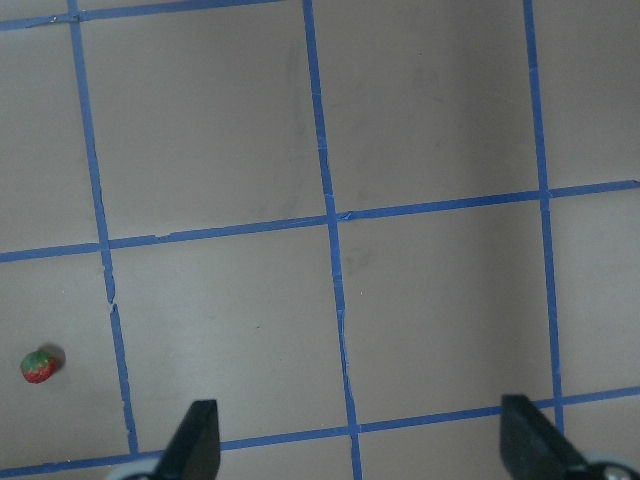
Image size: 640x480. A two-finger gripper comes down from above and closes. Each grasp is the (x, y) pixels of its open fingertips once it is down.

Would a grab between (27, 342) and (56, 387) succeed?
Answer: Yes

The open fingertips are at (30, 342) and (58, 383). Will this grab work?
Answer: Yes

